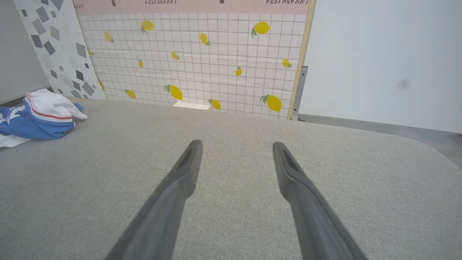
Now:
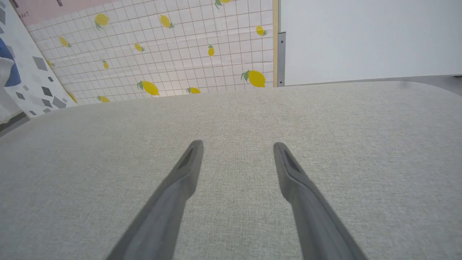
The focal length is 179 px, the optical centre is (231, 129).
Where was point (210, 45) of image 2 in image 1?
[238, 67]
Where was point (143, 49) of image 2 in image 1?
[178, 58]
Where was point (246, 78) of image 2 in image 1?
[264, 101]
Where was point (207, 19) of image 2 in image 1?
[241, 44]
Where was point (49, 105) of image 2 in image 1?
[78, 88]
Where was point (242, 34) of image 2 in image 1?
[269, 63]
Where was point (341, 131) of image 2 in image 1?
[344, 173]
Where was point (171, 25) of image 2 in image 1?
[208, 43]
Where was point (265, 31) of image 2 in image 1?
[290, 65]
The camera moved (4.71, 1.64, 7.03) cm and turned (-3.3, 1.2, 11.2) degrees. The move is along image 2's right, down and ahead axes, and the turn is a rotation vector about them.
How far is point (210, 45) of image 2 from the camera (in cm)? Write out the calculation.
Same point in image 1: (238, 67)
Lens distortion: small
Corrected for the turn = (238, 67) rotated by (3.3, -1.2, -11.2) degrees = (221, 55)
Disparity in x = 221 - 210 = 11 px
Pixels from centre = 221 - 231 = -10 px
Depth = (focal length × move right - pixels from centre × move ahead) / disparity = (179 × 4.71 - (-10) × 7.03) / 11 = (843.09 - (-70.3)) / 11 = 913.39 / 11 = 83.0 cm
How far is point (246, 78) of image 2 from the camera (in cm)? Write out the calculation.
Same point in image 1: (264, 101)
Lens distortion: small
Corrected for the turn = (264, 101) rotated by (3.3, -1.2, -11.2) degrees = (253, 85)
Disparity in x = 253 - 246 = 7 px, too small to triangulate
Estimated depth ≈ 88.8 cm
